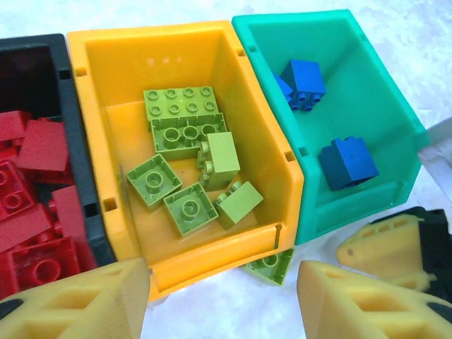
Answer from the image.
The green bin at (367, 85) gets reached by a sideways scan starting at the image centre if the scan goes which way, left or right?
right
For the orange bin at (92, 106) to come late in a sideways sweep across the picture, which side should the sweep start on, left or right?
right
